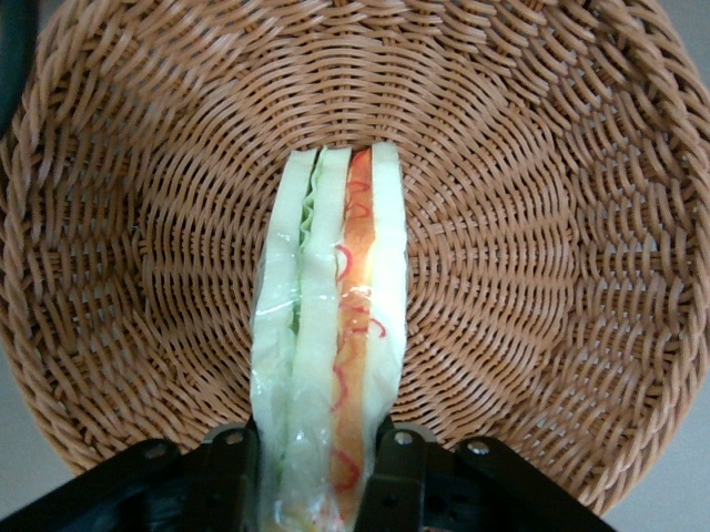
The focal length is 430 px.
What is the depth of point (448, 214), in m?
0.206
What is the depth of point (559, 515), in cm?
8.9
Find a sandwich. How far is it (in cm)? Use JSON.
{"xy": [327, 355], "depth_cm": 12.9}
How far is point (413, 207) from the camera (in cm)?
20.6
